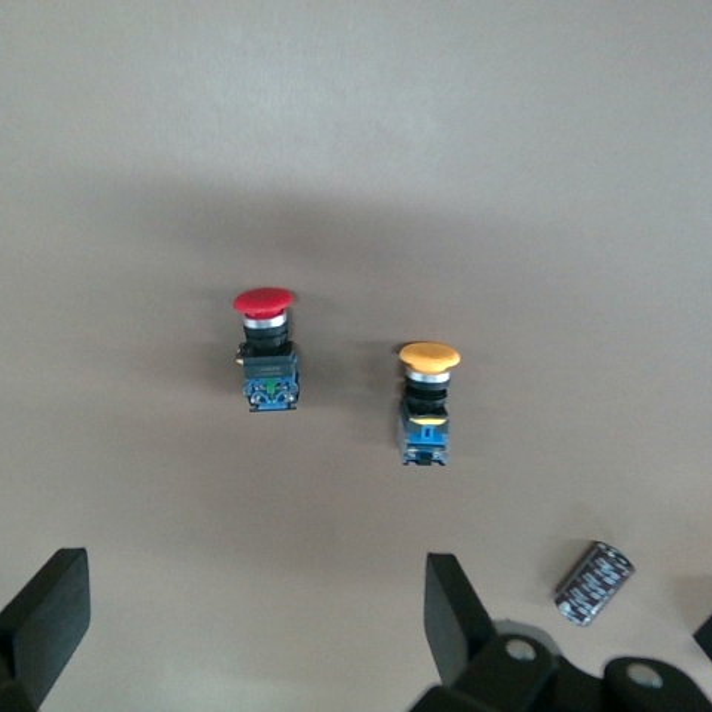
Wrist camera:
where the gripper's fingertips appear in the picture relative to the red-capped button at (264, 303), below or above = below
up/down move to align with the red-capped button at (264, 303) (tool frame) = 0.071 meters up
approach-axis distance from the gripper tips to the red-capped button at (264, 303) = 0.212 meters
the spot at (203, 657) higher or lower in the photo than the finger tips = lower
